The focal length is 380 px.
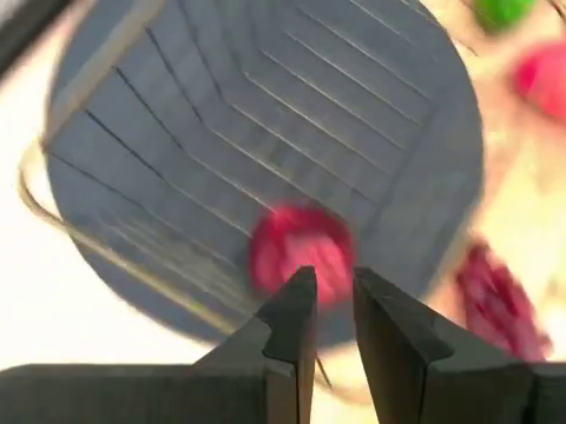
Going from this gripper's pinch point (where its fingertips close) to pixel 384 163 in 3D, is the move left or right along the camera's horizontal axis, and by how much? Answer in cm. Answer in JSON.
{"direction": "right", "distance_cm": 7.7}

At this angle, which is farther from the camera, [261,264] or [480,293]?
[480,293]

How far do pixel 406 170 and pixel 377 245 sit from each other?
0.074 m

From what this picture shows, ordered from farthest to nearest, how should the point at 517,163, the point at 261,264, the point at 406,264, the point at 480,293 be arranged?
the point at 517,163 > the point at 406,264 > the point at 480,293 > the point at 261,264

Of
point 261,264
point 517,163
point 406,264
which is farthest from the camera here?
point 517,163

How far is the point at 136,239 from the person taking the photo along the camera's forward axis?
309mm

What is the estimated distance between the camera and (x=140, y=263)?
30.7 centimetres

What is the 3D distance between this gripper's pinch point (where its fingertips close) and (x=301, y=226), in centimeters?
14.6

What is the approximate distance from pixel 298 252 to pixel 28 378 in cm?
21.4

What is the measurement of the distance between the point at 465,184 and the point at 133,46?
0.316m

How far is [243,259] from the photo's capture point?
316 millimetres

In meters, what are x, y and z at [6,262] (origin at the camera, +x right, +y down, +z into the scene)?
(-0.212, 0.039, 0.300)

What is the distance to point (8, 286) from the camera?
11.71 inches

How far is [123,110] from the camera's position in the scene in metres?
0.319

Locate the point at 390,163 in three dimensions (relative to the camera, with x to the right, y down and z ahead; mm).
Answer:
(97, -44, 340)

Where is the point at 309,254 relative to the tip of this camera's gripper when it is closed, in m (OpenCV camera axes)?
(0.003, 0.008, 0.138)

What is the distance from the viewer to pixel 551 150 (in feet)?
1.191

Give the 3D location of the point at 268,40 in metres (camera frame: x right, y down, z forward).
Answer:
(-0.013, -0.153, 0.342)

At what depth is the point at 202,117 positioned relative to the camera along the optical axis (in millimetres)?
326

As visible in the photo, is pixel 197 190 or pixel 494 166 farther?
pixel 494 166

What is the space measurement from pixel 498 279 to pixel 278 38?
0.280 metres

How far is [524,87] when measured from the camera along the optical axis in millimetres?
351

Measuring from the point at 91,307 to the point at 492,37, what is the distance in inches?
17.40

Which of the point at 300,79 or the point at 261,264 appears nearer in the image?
the point at 261,264

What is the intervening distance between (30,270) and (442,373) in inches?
13.05

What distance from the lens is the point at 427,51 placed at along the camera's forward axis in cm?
35.8

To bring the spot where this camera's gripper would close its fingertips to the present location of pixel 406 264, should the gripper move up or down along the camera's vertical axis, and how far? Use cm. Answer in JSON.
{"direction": "down", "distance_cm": 2.6}
